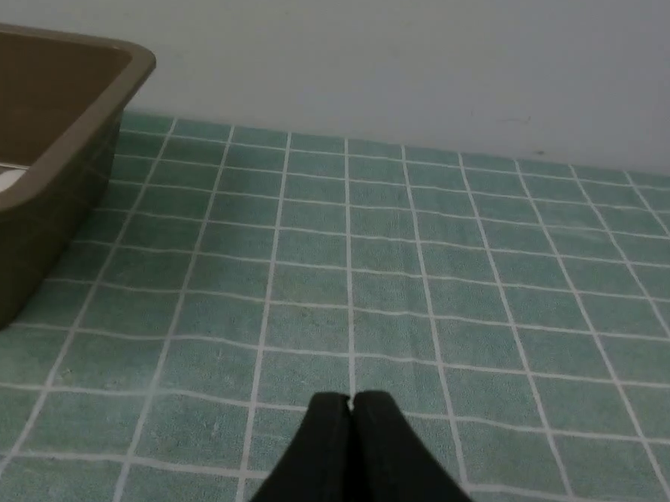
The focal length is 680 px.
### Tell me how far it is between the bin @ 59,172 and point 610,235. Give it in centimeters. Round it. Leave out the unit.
39

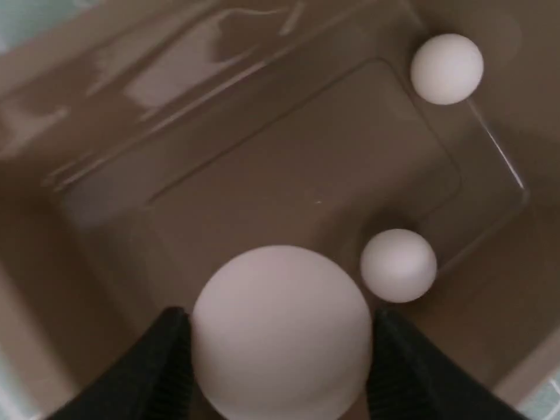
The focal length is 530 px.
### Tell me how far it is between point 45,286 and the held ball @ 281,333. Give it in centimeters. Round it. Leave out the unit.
13

